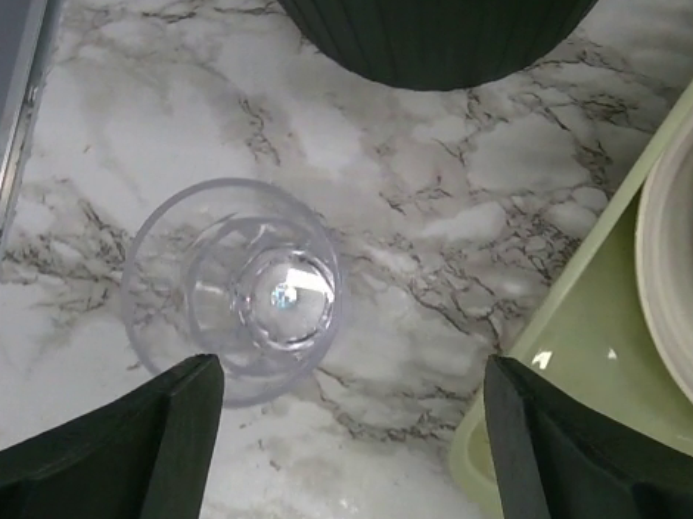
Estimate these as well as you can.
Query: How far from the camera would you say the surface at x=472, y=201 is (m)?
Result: About 0.291 metres.
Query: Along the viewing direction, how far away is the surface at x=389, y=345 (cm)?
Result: About 29.0 centimetres from the camera.
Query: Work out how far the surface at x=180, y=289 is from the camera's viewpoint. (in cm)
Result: Around 31.1 centimetres.
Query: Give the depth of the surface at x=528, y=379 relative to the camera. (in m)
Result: Looks like 0.118 metres.
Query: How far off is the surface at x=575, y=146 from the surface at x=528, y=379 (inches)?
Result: It comes to 7.9 inches.
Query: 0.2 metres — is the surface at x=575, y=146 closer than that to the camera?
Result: no
